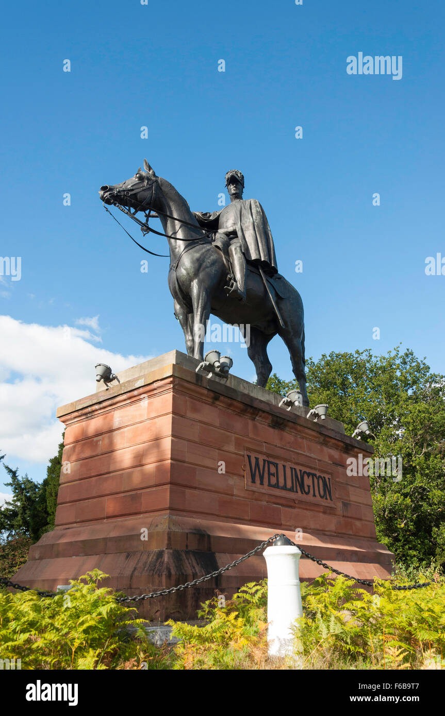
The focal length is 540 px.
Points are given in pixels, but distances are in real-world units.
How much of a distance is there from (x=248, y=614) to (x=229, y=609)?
725mm

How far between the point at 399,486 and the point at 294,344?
25.3 m

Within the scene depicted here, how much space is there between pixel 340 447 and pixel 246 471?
4369 millimetres

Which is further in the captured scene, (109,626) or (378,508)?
(378,508)

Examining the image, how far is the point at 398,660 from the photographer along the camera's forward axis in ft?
16.0

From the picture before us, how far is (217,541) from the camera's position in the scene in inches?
342

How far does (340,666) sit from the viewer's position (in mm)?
5023

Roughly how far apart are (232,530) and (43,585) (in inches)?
128

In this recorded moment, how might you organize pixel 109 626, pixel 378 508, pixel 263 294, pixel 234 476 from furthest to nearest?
1. pixel 378 508
2. pixel 263 294
3. pixel 234 476
4. pixel 109 626

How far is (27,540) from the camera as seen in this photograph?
24859 millimetres

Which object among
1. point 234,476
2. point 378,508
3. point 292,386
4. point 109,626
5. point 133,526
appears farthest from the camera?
point 292,386

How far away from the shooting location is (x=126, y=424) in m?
10.1

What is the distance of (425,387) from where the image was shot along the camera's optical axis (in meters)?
42.1

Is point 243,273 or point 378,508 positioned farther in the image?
point 378,508

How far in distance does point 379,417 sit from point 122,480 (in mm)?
33351

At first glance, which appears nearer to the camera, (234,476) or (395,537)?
(234,476)

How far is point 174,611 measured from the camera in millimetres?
7363

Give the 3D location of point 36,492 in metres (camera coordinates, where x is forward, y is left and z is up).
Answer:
(26.72, 9.11, -6.61)

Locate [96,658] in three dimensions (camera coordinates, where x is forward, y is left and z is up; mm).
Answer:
(4801, 1109, -2652)

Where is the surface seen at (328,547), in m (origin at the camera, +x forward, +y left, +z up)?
(11.52, -2.25, -4.01)

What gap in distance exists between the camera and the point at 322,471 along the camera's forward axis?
42.8 ft

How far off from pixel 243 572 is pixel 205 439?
230cm

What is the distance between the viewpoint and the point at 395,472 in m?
35.6
